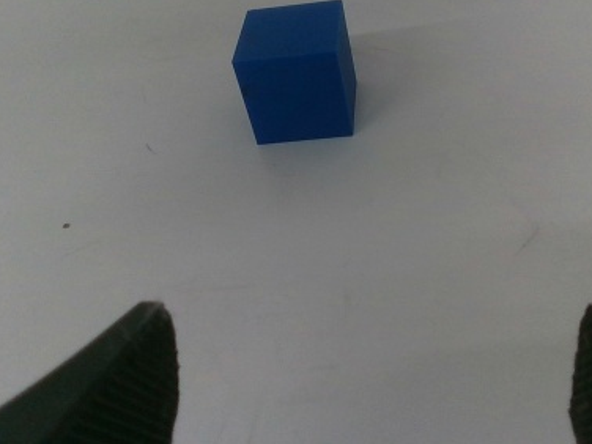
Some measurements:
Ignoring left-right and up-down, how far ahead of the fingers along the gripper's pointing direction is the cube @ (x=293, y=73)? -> 22.9 cm
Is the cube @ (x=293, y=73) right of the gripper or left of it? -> left
